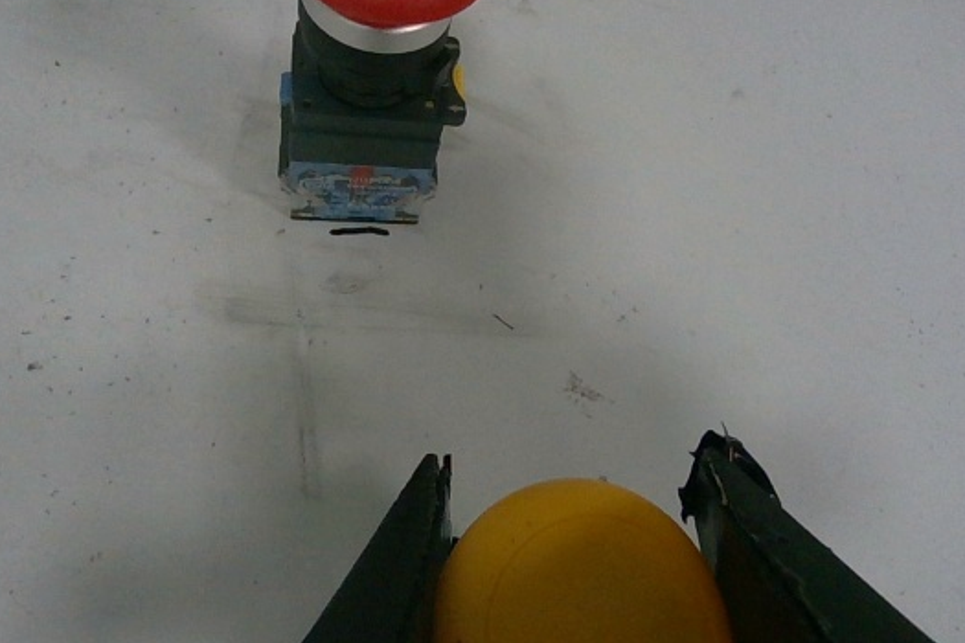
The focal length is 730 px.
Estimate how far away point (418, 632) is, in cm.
7.1
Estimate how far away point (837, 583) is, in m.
0.072
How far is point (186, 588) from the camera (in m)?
0.143
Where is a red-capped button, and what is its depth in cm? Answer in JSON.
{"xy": [375, 37], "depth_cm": 12.9}
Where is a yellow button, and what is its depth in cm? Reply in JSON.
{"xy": [579, 605], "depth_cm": 7.7}
